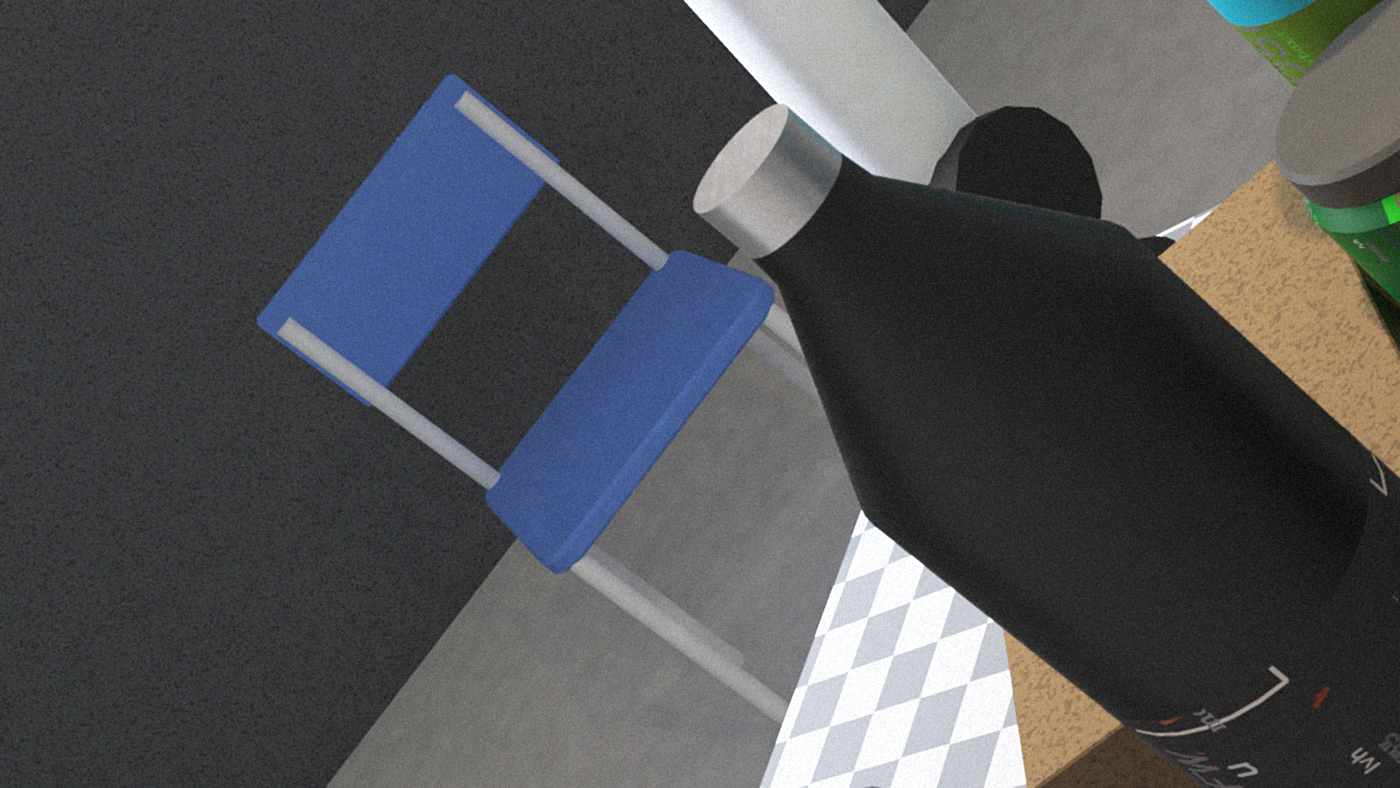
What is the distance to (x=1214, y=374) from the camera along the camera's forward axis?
45.4cm

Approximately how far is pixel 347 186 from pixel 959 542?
358.2cm

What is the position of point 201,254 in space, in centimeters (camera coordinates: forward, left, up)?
(388.2, 92.0, 25.8)

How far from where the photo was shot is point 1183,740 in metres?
0.486

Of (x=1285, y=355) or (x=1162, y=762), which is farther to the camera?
(x=1285, y=355)

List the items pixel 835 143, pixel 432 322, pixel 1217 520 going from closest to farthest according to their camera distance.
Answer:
pixel 1217 520
pixel 835 143
pixel 432 322

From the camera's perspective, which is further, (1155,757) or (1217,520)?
(1155,757)

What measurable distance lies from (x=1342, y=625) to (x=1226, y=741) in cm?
3.9

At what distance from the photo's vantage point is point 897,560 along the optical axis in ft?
3.201

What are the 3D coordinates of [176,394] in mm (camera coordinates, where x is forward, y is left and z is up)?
(3911, 974, -1)

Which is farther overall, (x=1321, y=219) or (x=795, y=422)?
(x=795, y=422)

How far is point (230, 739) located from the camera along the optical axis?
4050 mm

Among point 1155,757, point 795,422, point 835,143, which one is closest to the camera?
point 1155,757

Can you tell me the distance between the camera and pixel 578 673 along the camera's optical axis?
348.4 cm

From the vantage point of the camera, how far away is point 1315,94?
0.629m

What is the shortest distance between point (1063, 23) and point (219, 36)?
1.514 m

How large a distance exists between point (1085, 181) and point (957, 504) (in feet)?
1.410

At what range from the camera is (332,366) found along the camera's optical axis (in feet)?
9.135

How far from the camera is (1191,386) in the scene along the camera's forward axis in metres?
0.449

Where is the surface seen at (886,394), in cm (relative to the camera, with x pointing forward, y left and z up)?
(44.9, -4.0, 0.0)

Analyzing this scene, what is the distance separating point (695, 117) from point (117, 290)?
3.760 ft

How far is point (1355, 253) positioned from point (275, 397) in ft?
11.461

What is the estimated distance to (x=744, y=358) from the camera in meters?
3.788
